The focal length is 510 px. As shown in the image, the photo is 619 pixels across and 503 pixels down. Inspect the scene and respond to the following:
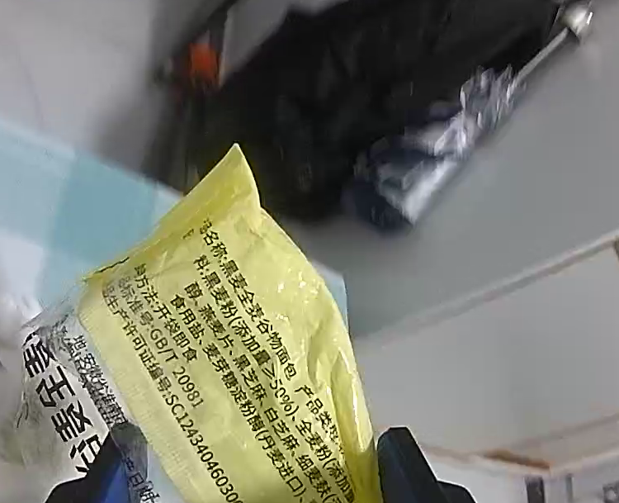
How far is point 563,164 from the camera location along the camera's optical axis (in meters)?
0.44

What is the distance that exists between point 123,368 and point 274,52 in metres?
0.59

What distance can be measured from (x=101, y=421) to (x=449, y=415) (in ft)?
2.72

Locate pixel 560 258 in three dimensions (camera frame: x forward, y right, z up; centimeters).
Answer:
(41.8, 22.6, 0.0)

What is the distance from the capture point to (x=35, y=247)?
277 mm

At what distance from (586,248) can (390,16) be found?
0.28 metres

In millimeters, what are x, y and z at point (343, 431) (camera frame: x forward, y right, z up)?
(102, 8, -38)

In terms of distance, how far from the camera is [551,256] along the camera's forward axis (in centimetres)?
41.9

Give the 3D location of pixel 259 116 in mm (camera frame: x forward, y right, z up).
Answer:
(547, -53, 149)

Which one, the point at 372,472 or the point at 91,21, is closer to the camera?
the point at 372,472

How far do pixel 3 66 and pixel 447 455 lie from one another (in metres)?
1.31

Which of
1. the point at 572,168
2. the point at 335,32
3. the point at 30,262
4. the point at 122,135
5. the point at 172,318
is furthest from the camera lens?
the point at 122,135

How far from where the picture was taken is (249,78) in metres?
0.62

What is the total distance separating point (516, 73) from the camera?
0.48 metres

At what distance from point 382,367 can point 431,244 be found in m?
0.19

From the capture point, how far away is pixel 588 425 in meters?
1.04

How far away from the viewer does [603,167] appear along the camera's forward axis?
0.41 metres

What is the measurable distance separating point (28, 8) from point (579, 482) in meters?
2.23

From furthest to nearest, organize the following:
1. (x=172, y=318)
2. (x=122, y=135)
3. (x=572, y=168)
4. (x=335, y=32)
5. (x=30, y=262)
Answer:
(x=122, y=135)
(x=335, y=32)
(x=572, y=168)
(x=30, y=262)
(x=172, y=318)

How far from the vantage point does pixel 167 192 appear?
37.5 cm

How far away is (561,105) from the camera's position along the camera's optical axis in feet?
1.52

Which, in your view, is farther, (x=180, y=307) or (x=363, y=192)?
(x=363, y=192)
